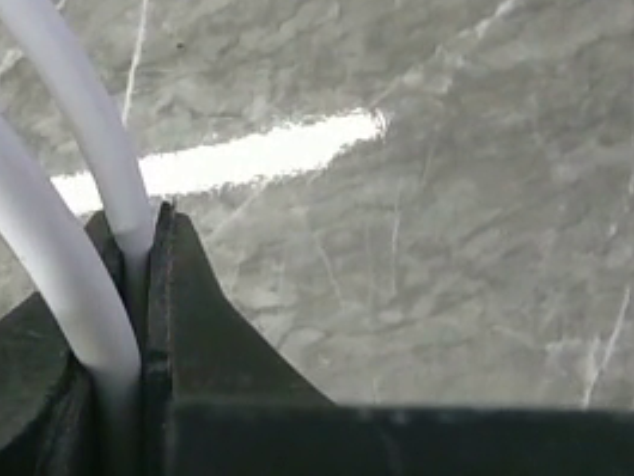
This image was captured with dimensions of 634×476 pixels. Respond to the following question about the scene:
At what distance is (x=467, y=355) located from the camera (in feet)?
1.346

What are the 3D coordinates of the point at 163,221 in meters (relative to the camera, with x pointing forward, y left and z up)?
(0.135, 0.022, 0.002)

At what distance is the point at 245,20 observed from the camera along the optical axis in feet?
1.420

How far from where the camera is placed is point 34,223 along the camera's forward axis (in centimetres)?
9.1

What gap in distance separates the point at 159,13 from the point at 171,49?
0.019 m

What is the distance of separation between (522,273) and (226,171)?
5.40 inches

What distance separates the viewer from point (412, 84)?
0.411 metres

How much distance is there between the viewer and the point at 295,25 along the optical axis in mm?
425

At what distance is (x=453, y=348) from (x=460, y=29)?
0.133m

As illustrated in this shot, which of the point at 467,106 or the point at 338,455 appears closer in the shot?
the point at 338,455

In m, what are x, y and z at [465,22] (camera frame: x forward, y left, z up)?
(0.403, -0.062, 0.091)

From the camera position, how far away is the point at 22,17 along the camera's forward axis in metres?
0.104

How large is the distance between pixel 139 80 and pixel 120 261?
347 mm

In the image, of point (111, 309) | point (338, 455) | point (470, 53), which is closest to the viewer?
point (338, 455)

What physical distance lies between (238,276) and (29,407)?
367 mm

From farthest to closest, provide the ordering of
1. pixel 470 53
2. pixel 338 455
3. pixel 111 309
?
pixel 470 53 > pixel 111 309 > pixel 338 455

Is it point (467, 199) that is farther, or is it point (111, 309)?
point (467, 199)

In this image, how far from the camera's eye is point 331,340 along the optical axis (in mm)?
428

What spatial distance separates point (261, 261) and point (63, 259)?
34.4 cm

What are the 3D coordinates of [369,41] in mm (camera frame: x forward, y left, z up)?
(416, -23, 86)

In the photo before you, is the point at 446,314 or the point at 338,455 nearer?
the point at 338,455

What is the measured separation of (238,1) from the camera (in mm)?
434

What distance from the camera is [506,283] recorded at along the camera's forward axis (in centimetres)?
40.4
